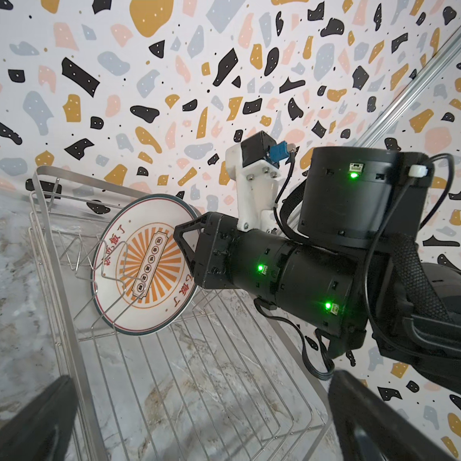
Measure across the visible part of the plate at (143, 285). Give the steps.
True size: about 17.9 cm
Edge pixels: (142, 334), (145, 196)
Size in pixels = sqrt((145 - 142)^2 + (334 - 196)^2) = 138 px
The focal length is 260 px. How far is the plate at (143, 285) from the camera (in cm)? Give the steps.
Depth = focal length * true size / size in pixels = 260 * 17.9 / 138 = 33.7 cm
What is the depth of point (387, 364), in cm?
62.5
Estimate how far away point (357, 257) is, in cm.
17.3
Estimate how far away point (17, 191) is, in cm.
44.6
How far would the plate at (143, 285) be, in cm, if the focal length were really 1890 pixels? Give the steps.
Depth = focal length * true size / size in pixels = 1890 * 17.9 / 138 = 245.2 cm
